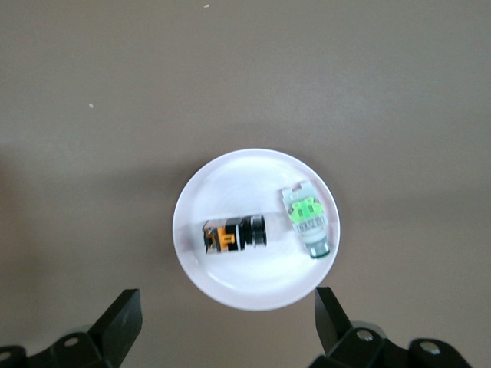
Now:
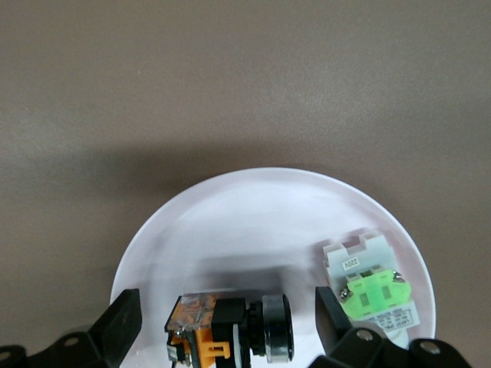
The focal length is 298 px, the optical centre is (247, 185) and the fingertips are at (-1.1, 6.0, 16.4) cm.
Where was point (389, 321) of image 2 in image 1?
[313, 223]
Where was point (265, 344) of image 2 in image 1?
[252, 238]
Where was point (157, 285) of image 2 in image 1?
[195, 216]
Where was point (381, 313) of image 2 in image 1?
[309, 219]
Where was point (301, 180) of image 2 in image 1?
[270, 156]
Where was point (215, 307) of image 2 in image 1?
[227, 221]
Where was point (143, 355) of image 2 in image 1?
[190, 253]
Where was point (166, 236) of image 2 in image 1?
[199, 189]
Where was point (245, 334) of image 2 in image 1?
[242, 230]
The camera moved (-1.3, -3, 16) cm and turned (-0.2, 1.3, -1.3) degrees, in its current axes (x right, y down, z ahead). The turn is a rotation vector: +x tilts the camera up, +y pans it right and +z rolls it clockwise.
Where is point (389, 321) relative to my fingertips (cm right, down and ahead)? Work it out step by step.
Same point in image 1: (313, 223)
Lens distortion: small
With the camera's turn undone = (313, 223) rotated by (0.2, -1.3, 1.3) degrees = (305, 223)
Shift in y = 223 - 321 = -98 px
Pixels from centre = 223 - 185 = 38 px
Depth = (focal length × move down - pixels from centre × move ahead) / shift = (298 × (-3) - 38 × 16) / (-98) = (-894 - 608) / (-98) = -1502 / (-98) = 15.3 cm
Right of the camera ≈ 7.4 cm
Down from the camera ≈ 7.1 cm
From the fingertips = (right, down, depth) - fingertips = (7.4, 7.1, 15.3) - (-1.1, 6.0, 16.4) = (8.5, 1.1, -1.1) cm
Between the fingers? no
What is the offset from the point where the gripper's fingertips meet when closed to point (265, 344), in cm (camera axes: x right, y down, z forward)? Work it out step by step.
Same point in image 1: (252, 238)
Lens distortion: small
With the camera's turn undone = (252, 238) rotated by (0.2, -1.3, 1.3) degrees = (244, 237)
Shift in y = 237 - 344 = -107 px
Pixels from centre = 237 - 185 = 52 px
Depth = (focal length × move down - pixels from centre × move ahead) / shift = (298 × (-3) - 52 × 16) / (-107) = (-894 - 832) / (-107) = -1726 / (-107) = 16.1 cm
Right of the camera ≈ 1.0 cm
Down from the camera ≈ 8.7 cm
From the fingertips = (right, down, depth) - fingertips = (1.0, 8.7, 16.1) - (-1.1, 6.0, 16.4) = (2.1, 2.7, -0.3) cm
Between the fingers? no
